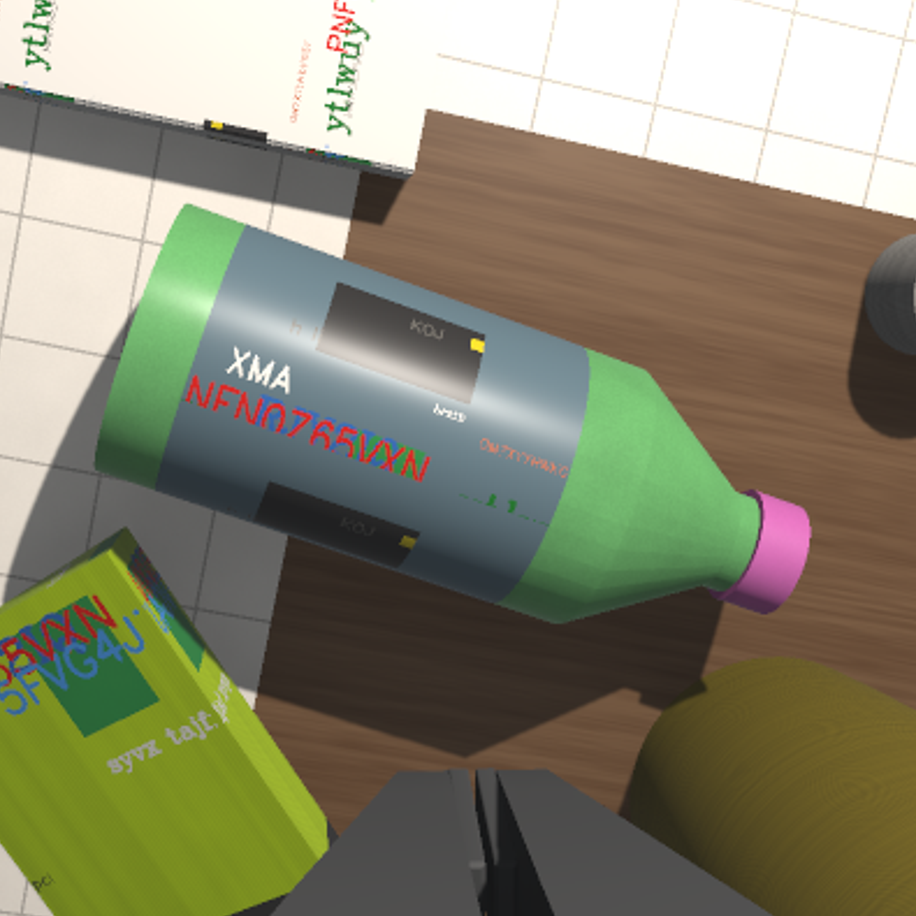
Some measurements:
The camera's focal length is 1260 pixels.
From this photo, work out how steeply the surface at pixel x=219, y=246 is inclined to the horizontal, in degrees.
52

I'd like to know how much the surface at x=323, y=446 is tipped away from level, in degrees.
12

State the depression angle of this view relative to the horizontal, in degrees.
79

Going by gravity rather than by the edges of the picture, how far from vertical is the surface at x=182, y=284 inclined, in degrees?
61

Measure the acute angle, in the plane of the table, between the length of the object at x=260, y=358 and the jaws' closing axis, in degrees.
20

